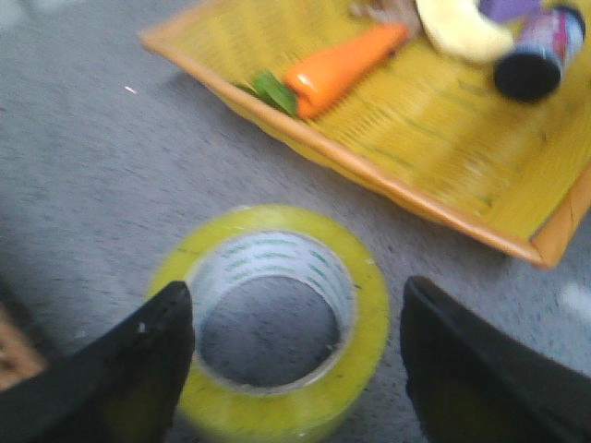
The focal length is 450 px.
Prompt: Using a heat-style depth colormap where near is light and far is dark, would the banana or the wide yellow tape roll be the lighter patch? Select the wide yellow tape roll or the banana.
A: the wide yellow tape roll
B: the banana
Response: A

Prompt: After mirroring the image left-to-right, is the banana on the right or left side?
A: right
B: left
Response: B

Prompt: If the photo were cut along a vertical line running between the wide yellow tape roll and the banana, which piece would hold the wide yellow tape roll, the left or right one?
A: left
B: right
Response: A

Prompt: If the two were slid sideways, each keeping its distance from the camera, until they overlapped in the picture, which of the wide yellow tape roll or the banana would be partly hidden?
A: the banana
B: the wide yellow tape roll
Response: A

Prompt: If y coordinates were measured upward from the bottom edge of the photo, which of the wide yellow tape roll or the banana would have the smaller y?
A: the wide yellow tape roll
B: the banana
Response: A

